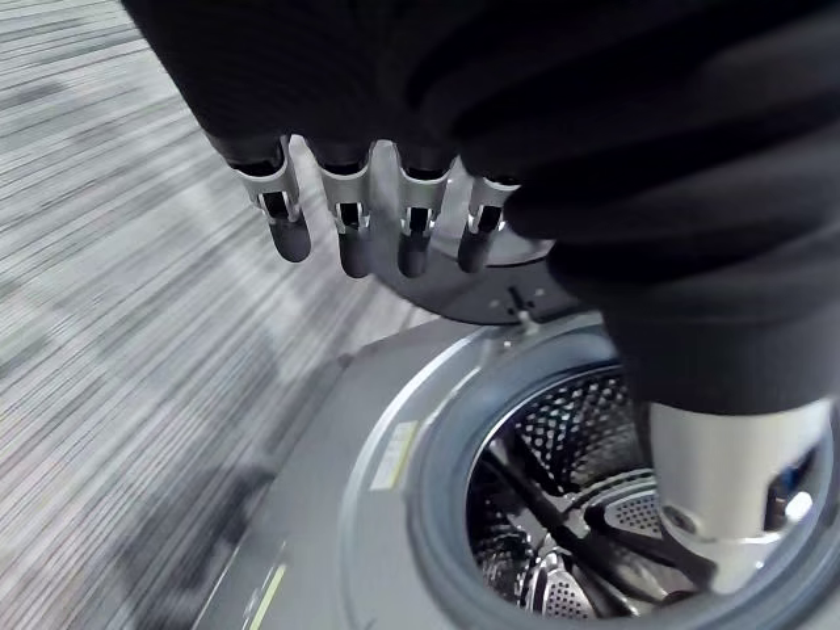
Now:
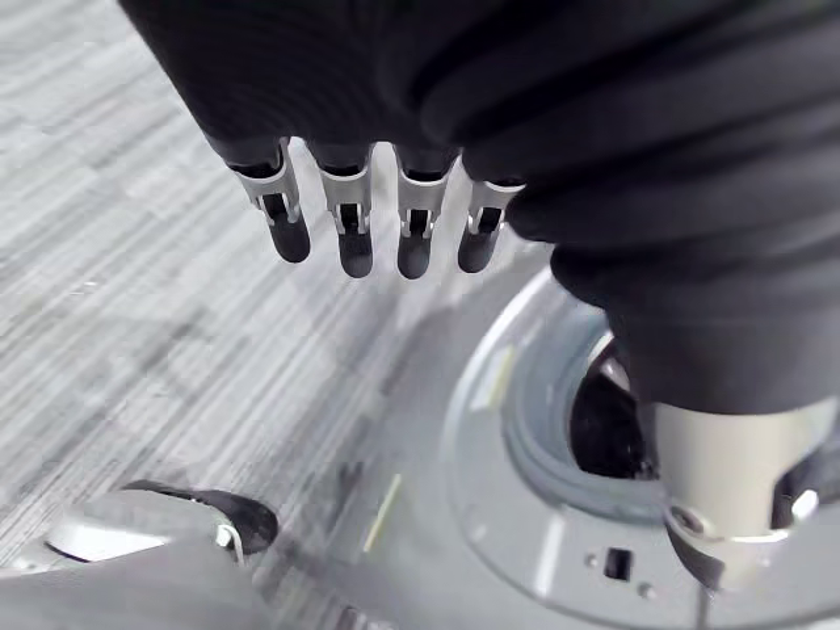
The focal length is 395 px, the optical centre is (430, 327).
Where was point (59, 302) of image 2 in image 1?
out of view
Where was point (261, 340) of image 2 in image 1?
[81, 409]
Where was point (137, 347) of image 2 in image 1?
out of view
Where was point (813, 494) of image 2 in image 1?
on the gripper
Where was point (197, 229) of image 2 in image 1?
[7, 247]
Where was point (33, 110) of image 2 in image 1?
out of view
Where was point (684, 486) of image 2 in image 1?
on the gripper
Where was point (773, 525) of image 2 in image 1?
on the gripper
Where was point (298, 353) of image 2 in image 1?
[135, 428]
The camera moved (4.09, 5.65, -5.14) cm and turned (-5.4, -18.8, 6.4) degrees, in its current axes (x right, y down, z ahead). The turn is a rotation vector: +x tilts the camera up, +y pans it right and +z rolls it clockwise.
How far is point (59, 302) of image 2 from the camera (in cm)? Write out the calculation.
Match in image 1: out of view, so can't triangulate
Depth by eye ≈ 48.7 cm
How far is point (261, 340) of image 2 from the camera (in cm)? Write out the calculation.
Match in image 1: (81, 409)
Lens distortion: small
Corrected for the turn = (81, 409) rotated by (5.4, 18.8, -6.4) degrees = (275, 383)
Disparity in y = 383 - 340 = 43 px
Pixels from centre = 383 - 327 = 56 px
Depth = (focal length × move down - pixels from centre × move ahead) / disparity = (395 × 5.65 - 56 × (-5.14)) / 43 = (2231.75 - (-287.84)) / 43 = 2519.59 / 43 = 58.6 cm
